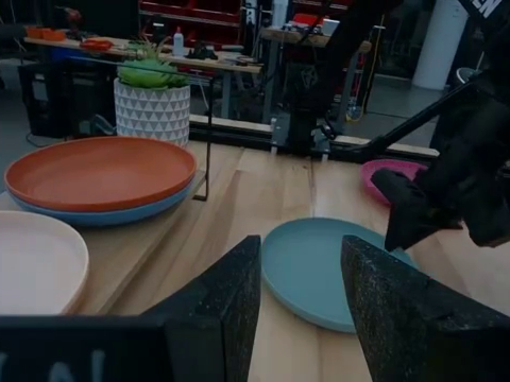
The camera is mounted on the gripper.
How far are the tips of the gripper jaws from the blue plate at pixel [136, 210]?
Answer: 11.5 inches
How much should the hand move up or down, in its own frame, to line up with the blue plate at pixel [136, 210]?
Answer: down 3.2 inches
